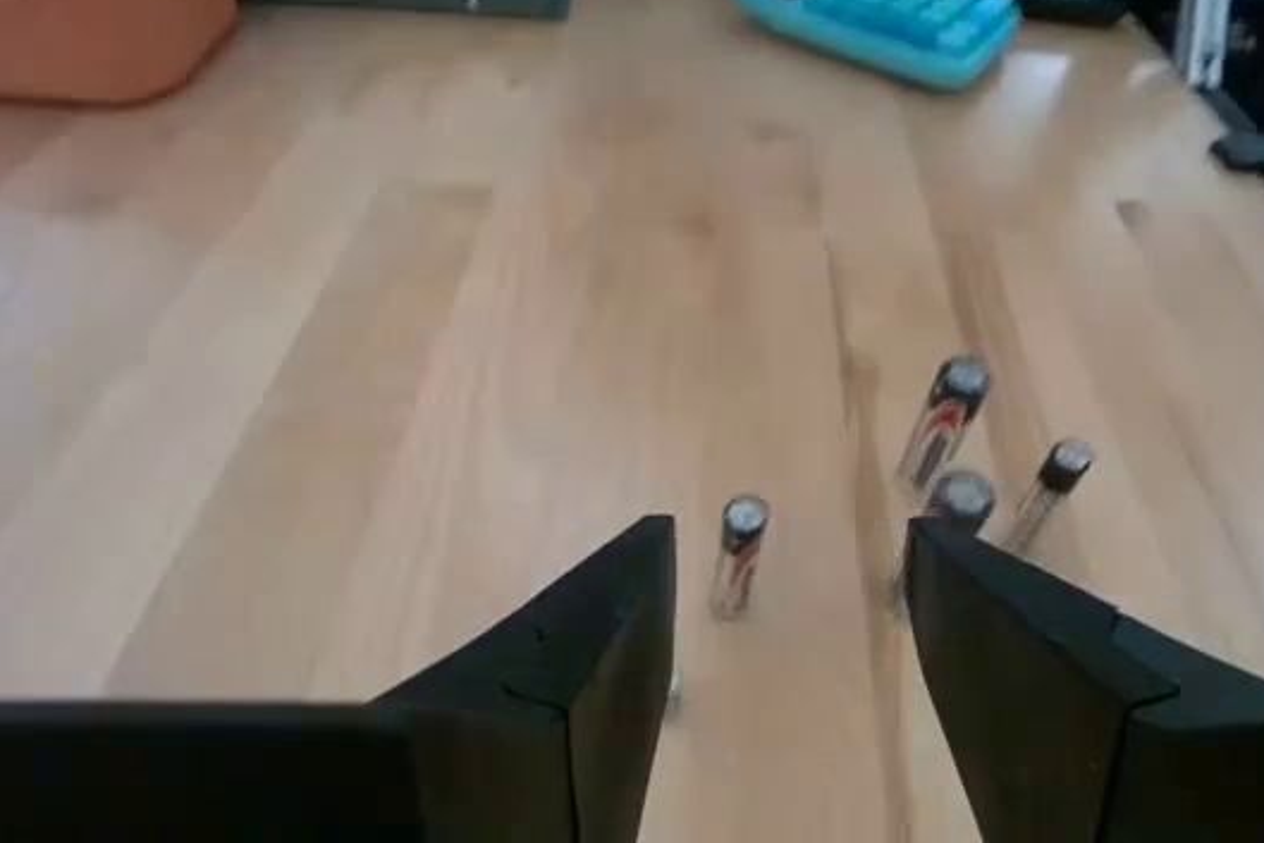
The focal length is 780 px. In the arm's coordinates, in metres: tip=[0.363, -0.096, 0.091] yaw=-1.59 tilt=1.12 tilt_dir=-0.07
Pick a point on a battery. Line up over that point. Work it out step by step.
Battery: pixel (964, 378)
Where the gripper would land: (731, 789)
Offset right in the image ≈ 0.056 m
Offset up in the image ≈ 0.088 m
Image right, in the arm's axes = (cos(yaw), sin(yaw)) = (cos(-1.59), sin(-1.59)) = (-0.019, -1.000)
Image up, in the arm's axes = (-sin(yaw), cos(yaw)) = (1.000, -0.019)
Move = offset right × image right + offset up × image up = 0.056 × (-0.019, -1.000) + 0.088 × (1.000, -0.019) = (0.087, -0.058) m
Target = tip + move = (0.363, -0.096) + (0.087, -0.058) = (0.450, -0.154) m
Distance to move = √(0.087² + (-0.058)²) = 0.105 m
Lined up before moving (within 0.02 m)? 0.105 ≥ 0.02, so no
